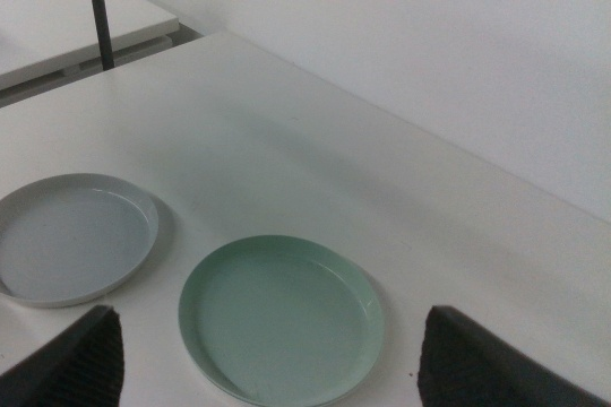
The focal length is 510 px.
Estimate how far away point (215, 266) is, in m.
0.501
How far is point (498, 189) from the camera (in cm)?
61.3
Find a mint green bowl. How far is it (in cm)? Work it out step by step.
Location: (282, 317)
Edges: (179, 321), (385, 321)
Span in the image = 385 − 179 = 206 px
True span ≈ 18.1 cm
Depth = focal length × true span / span in the image = 510 × 18.1 / 206 = 44.8 cm
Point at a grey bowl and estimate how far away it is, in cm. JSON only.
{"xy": [68, 236], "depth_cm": 53.9}
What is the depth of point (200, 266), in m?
0.490
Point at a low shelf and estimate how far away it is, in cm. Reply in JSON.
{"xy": [22, 45], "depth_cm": 87.1}
